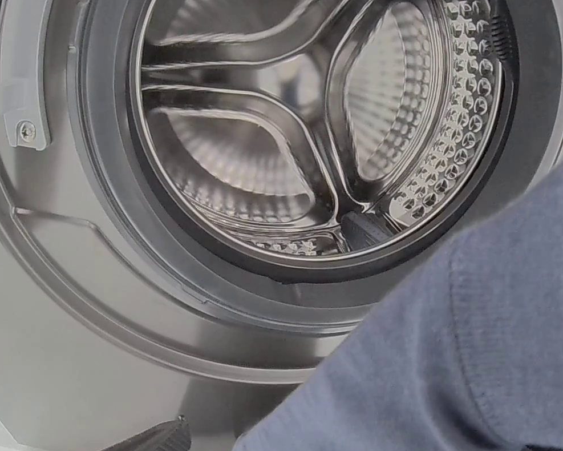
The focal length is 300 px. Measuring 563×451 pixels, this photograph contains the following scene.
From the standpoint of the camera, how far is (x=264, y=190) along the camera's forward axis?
0.475m

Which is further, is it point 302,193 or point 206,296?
point 302,193

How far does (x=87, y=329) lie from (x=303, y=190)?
374 millimetres

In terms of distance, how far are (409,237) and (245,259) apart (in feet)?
0.526

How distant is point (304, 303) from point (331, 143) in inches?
11.69

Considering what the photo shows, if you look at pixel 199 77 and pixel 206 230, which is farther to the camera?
pixel 199 77

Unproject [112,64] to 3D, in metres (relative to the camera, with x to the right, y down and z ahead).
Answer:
(-0.077, -0.074, 0.121)

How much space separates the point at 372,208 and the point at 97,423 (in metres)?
0.503

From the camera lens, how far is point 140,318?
0.624ft

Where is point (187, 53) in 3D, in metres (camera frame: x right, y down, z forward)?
(-0.125, -0.226, 0.365)

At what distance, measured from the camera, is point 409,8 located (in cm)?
36.1

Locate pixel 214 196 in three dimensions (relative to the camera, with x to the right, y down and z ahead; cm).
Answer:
(-10.1, -4.4, 45.3)

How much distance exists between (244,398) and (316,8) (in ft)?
1.507

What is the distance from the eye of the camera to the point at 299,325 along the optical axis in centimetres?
21.4

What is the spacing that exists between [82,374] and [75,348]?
0.033 metres

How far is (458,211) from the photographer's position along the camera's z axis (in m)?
0.251

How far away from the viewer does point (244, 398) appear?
243mm

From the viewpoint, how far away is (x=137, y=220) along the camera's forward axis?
0.523ft

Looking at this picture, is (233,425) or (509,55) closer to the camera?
(509,55)

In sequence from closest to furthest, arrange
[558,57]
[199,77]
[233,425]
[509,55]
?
[558,57]
[509,55]
[233,425]
[199,77]

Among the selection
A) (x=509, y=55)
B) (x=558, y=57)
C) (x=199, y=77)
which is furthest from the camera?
(x=199, y=77)

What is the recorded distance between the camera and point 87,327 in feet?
0.579

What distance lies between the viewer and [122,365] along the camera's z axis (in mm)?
198
